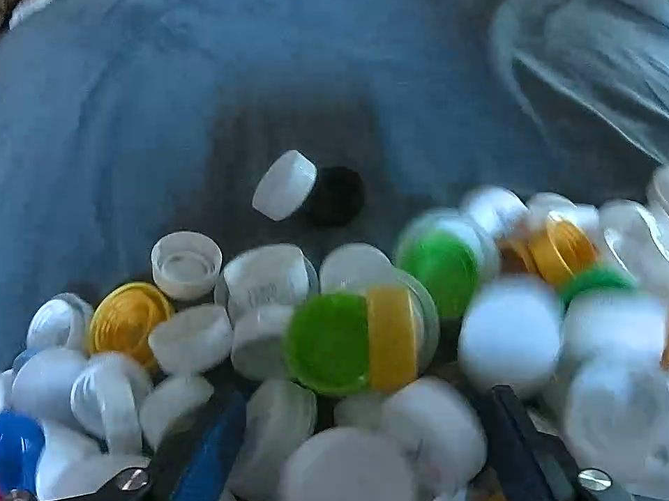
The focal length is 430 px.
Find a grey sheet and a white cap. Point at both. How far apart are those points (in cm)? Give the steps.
Grey sheet: pixel (131, 115), depth ~ 22.9 cm
White cap: pixel (286, 184), depth ~ 17.3 cm
Offset in the image plane ~ 13.2 cm
Depth offset = 22.9 - 17.3 = 5.6 cm
Straight-line distance = sqrt(offset in the image plane**2 + depth offset**2) = sqrt(13.2**2 + 5.6**2) = 14.3 cm
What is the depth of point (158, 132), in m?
0.217
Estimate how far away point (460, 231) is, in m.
0.135
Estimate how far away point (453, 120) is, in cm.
20.7
